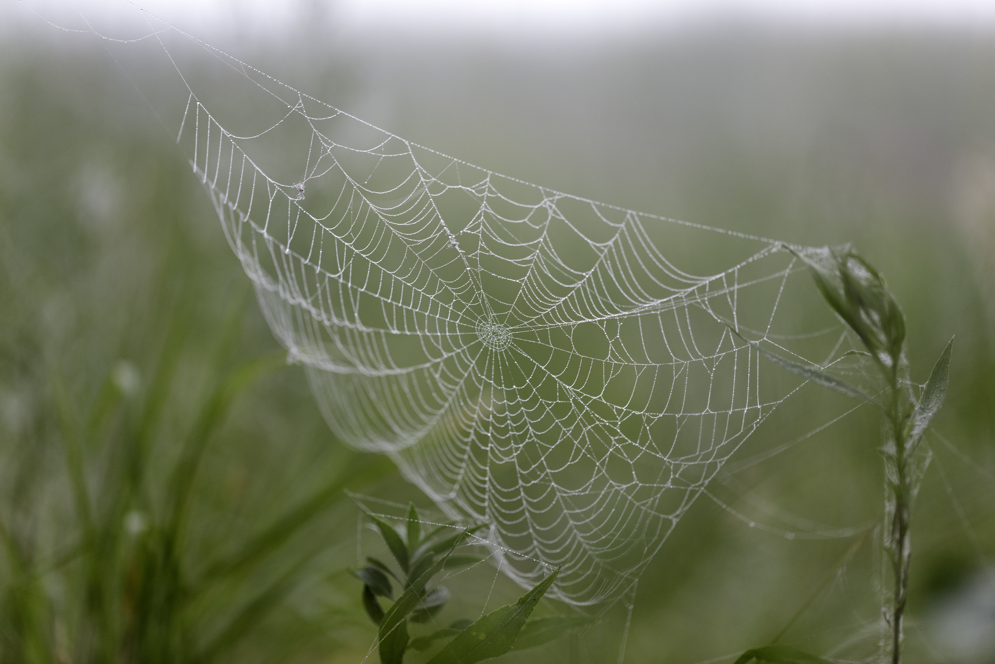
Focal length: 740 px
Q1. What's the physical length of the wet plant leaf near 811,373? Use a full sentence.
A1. The longest measurement of the wet plant leaf near 811,373 is around 5.9 centimeters.

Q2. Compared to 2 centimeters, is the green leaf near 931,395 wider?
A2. no

